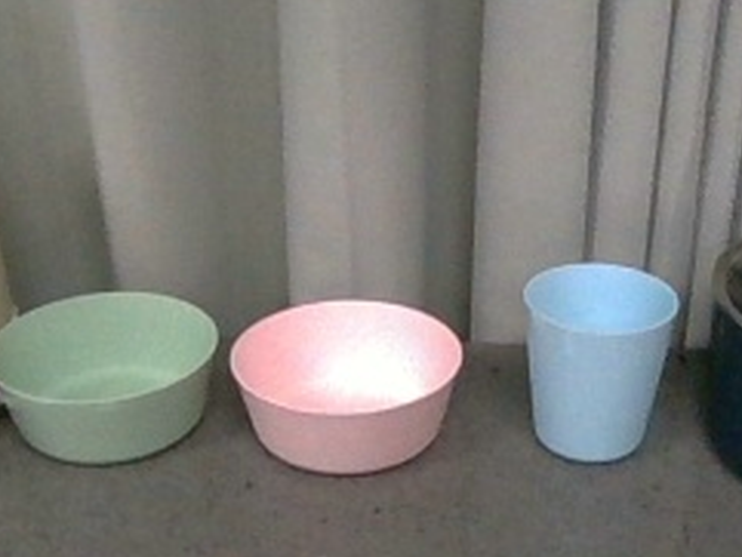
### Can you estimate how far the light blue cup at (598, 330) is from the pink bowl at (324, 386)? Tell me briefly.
Around 0.152 m.

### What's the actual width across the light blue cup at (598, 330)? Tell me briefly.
0.063 m or so.

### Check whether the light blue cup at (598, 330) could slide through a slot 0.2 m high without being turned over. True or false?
true

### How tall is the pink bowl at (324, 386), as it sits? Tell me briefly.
Its top is 0.042 m up.

